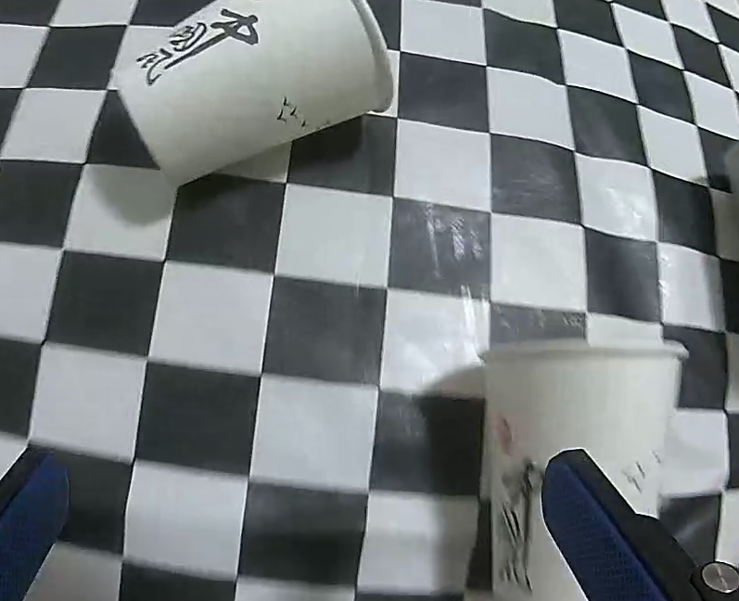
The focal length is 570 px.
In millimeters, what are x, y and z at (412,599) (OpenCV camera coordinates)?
(18, 112, 194)

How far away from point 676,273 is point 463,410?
128mm

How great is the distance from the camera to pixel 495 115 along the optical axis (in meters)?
0.249

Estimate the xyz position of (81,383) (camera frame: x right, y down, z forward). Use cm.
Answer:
(-10.6, 3.2, 19.2)

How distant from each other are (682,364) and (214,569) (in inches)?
8.53

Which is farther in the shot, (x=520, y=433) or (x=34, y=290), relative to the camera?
(x=34, y=290)

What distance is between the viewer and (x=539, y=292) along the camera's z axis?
0.231 metres

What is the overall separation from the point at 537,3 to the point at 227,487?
0.281m

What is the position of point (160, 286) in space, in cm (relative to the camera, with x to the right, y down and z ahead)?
(-7.8, -0.5, 20.6)

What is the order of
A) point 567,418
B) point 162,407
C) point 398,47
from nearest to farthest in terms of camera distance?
point 567,418 → point 162,407 → point 398,47

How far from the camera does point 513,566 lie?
6.63 inches

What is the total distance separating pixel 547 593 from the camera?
0.514ft

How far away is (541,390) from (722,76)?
0.880 ft

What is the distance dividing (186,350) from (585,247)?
172mm

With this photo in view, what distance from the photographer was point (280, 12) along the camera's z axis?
16.9 cm

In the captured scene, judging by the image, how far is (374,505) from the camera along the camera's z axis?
201 mm

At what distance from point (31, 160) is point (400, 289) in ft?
0.540

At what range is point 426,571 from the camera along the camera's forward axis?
0.648 feet

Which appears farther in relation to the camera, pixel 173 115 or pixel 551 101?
pixel 551 101

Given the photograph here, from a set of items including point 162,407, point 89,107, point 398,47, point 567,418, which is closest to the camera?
point 567,418

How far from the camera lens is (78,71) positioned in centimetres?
22.2

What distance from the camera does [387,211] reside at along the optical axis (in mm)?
228

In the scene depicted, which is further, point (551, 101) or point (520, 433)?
point (551, 101)
